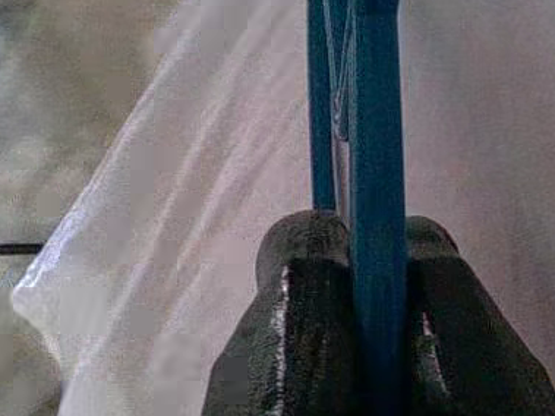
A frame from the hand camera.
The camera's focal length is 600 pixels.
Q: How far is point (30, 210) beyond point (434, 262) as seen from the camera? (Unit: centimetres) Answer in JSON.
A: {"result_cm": 76.0}
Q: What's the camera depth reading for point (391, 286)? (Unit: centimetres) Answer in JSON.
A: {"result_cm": 6.6}
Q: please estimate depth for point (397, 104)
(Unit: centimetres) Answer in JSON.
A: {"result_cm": 7.1}
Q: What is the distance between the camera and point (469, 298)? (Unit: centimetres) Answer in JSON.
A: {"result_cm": 6.5}
